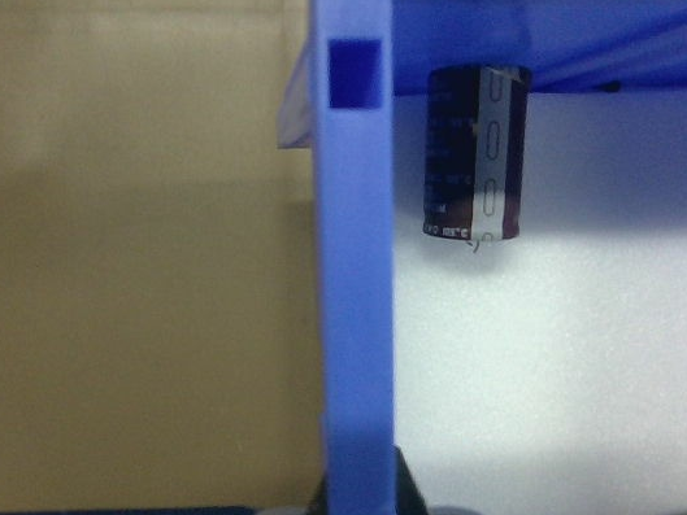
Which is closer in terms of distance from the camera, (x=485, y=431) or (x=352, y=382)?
(x=352, y=382)

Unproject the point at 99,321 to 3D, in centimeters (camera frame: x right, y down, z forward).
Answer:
(-12.2, 3.2, 29.6)

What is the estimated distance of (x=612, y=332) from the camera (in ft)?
1.035

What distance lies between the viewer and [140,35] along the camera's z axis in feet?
0.926

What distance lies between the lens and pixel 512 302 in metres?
0.308

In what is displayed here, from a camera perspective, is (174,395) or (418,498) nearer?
(418,498)

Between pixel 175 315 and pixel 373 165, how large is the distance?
23.1 centimetres

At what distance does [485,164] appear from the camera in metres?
0.240

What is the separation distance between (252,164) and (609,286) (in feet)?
0.628

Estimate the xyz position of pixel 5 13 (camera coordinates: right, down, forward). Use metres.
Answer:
(-0.157, -0.114, 0.275)

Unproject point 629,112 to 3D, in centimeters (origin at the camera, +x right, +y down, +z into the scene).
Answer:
(13.9, -7.1, 29.9)

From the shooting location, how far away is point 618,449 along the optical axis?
32.3 centimetres

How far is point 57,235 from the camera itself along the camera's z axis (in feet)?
0.947

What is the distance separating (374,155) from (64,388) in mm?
266

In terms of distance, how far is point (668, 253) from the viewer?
31.2 cm

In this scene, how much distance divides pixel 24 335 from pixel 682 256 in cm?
33.5

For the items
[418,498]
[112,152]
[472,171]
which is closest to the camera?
[418,498]

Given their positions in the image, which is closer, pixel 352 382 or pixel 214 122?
pixel 352 382

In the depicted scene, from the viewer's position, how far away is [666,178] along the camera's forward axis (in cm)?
30.7

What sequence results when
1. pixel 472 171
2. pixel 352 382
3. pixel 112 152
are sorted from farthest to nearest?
1. pixel 112 152
2. pixel 472 171
3. pixel 352 382

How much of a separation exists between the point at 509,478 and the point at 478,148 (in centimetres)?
18.1

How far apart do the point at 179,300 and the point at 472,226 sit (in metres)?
0.148

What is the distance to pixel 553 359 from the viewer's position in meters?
0.314
